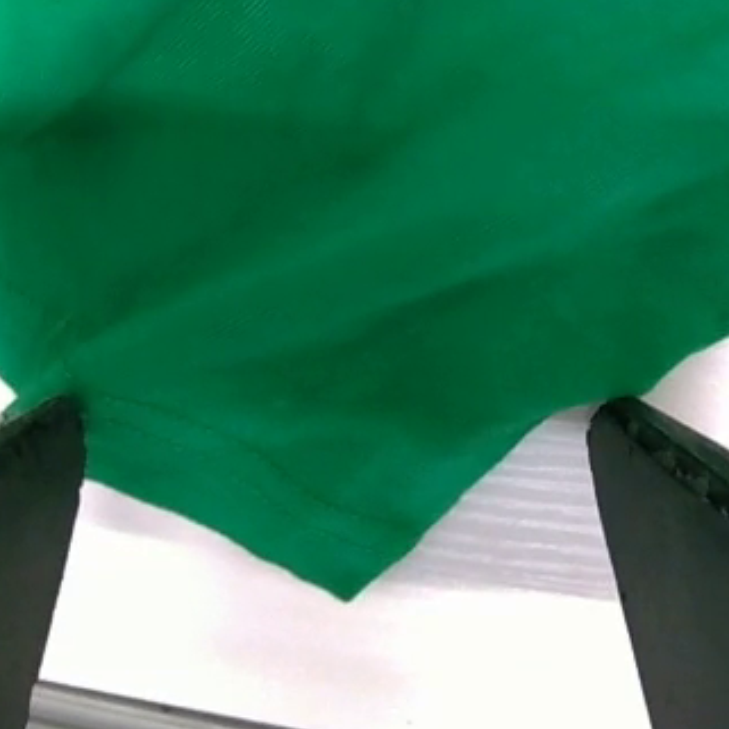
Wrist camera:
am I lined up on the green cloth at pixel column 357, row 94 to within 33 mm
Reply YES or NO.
NO

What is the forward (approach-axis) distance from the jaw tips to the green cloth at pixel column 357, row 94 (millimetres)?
19 mm

